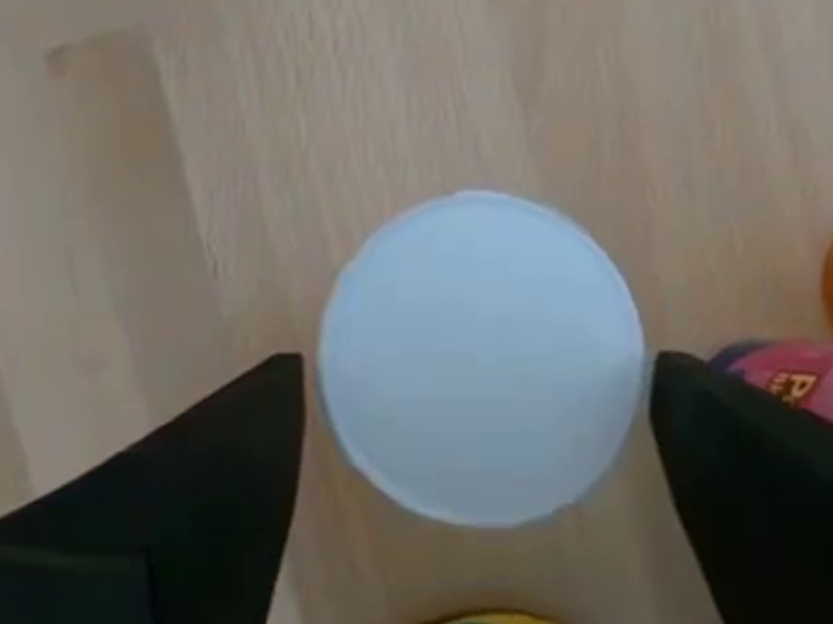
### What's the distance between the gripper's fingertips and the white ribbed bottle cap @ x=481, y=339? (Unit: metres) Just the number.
0.012

